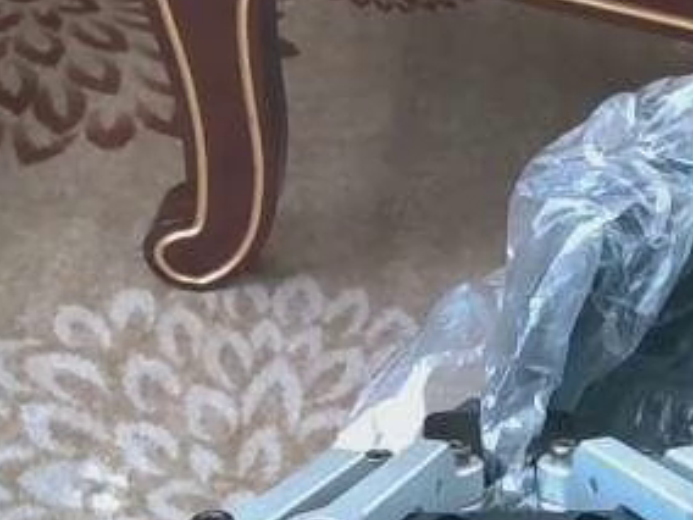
Q1. Pixel (264, 147) or pixel (621, 67), farther from camera? Answer in a sentence.
A1. Between pixel (264, 147) and pixel (621, 67), the one lying at greater depth is pixel (621, 67).

Q2. What's the z-distance of pixel (301, 399) from the camera (m)? A rough figure will do. Answer in a sentence.
A2. In camera coordinates, pixel (301, 399) has a depth of 0.71 m.

Q3. Of the two, pixel (89, 250) and pixel (186, 445), which one is farther back? Answer in a sentence.
A3. Of the pair pixel (89, 250) and pixel (186, 445), the one farther out is pixel (89, 250).

Q4. depth from camera for pixel (193, 140)
Report lengths in m. A rough figure will do. Answer in a sentence.
A4. The range from the camera to pixel (193, 140) is 0.68 m.

Q5. Pixel (174, 335) is less than 1.6 m from camera, true?
A5. yes

